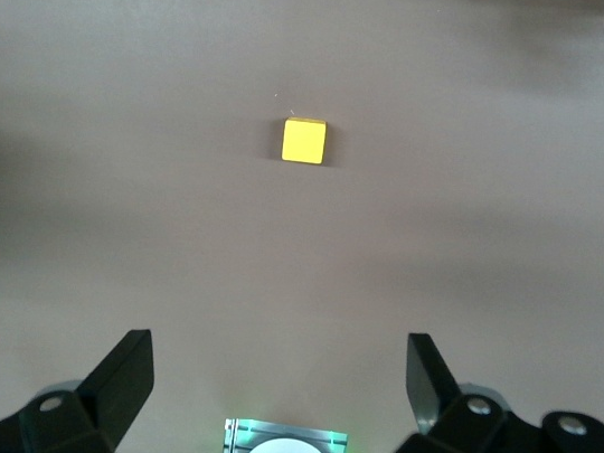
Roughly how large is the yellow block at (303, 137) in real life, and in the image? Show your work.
Physical span ≈ 5.2 cm
Edges: (301, 161), (306, 119)
Span in pixels = √((306 - 301)² + (161 - 119)²) = 42 px
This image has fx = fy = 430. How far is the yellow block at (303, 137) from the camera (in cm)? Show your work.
Depth = focal length · physical span / span in pixels = 430 · 5.2 / 42 = 53.2 cm
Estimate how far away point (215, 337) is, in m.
0.654
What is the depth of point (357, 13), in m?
0.539
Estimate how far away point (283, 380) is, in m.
0.669
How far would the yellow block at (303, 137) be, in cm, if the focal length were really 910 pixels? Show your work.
Depth = focal length · physical span / span in pixels = 910 · 5.2 / 42 = 112.7 cm
